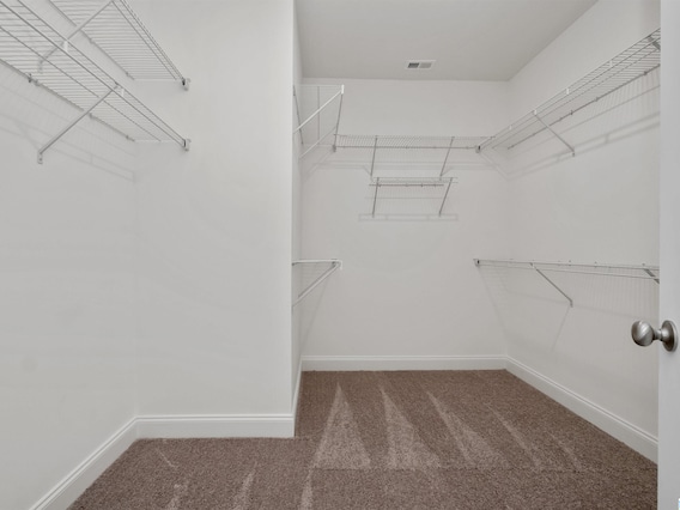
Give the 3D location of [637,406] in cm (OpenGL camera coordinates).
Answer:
(148, -75, -183)

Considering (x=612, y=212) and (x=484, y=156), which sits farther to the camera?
(x=484, y=156)

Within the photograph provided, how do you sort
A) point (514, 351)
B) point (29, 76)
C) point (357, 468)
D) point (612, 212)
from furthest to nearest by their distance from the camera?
point (514, 351)
point (612, 212)
point (357, 468)
point (29, 76)

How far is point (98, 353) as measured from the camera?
4.95 feet

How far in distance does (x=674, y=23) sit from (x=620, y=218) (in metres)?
1.40

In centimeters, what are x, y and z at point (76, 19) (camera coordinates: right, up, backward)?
(-107, 95, -139)

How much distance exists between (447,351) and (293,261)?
5.62 ft

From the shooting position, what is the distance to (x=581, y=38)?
2213 mm

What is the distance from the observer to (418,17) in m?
2.19

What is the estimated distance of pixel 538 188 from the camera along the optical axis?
2.59 metres

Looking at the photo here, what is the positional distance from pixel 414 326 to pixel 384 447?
1.29 m

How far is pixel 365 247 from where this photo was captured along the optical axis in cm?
290

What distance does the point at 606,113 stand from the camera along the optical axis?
2.02m

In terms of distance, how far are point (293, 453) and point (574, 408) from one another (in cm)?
173

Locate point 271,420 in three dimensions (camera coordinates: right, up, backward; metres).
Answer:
(-0.36, -0.86, -1.83)

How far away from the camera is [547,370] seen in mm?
2494

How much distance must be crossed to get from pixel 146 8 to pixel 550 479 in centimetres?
291

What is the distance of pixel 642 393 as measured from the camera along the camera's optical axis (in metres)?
1.81

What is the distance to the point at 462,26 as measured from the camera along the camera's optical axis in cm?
229

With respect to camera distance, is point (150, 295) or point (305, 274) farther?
point (305, 274)

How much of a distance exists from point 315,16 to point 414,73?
39.3 inches

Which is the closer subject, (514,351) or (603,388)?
(603,388)

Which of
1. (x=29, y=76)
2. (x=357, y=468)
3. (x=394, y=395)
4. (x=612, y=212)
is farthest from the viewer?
(x=394, y=395)
